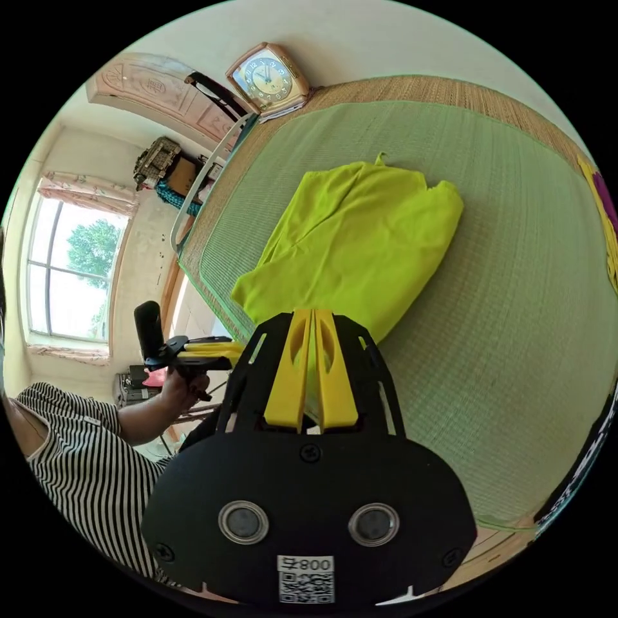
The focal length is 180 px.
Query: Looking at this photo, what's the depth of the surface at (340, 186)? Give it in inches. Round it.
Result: 12 inches
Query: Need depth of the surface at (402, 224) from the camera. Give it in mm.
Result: 251 millimetres
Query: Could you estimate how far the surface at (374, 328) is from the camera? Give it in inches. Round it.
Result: 10 inches
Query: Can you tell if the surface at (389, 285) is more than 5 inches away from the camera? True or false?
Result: True
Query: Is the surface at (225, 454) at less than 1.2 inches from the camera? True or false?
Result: False
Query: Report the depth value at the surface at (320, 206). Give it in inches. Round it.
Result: 13 inches
